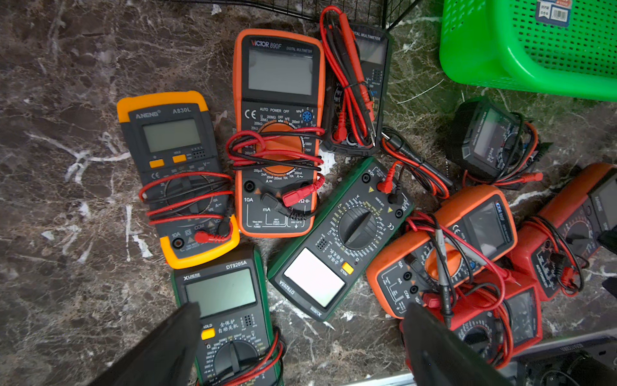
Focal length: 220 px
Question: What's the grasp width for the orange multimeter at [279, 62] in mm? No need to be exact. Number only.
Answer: 76

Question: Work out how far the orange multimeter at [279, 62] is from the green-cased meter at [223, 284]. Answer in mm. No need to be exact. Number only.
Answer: 202

